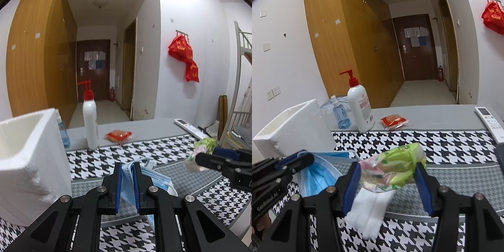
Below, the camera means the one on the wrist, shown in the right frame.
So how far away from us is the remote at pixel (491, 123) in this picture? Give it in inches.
Approx. 10.0 inches

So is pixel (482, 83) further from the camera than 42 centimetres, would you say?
Yes

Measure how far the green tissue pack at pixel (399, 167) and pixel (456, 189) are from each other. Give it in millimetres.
Approx. 152 millimetres

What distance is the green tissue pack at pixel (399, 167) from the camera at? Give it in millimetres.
Approx. 116 millimetres

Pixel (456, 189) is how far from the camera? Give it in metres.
Approx. 0.175 metres

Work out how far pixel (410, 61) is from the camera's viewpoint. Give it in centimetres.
Approx. 330.2 centimetres

